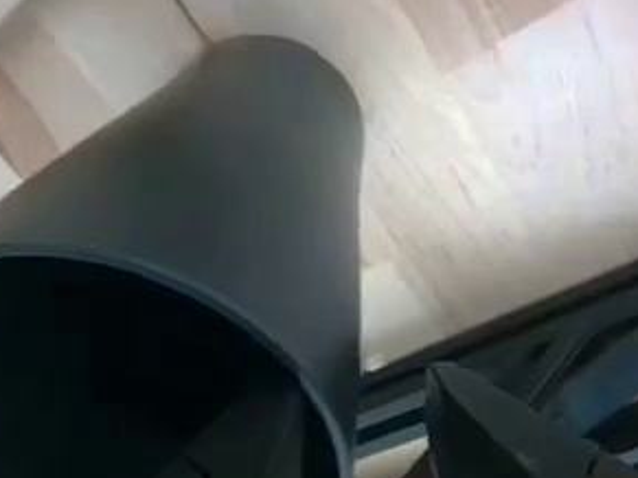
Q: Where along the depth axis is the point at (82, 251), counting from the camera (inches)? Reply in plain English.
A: Estimated at 3.5in.
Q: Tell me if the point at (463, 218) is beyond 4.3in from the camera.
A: Yes
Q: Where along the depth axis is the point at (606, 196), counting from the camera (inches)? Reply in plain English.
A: Roughly 8.3in from the viewpoint.
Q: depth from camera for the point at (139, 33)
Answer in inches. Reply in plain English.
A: The point at (139, 33) sits about 8.2in away.
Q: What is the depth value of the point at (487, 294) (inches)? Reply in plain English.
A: About 9.2in.
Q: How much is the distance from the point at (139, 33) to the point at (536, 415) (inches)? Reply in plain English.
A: They're about 6.5in apart.
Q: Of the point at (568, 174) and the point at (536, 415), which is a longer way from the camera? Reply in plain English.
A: The point at (568, 174) sits farther back.
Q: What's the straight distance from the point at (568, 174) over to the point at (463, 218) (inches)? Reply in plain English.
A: The distance is about 1.3in.
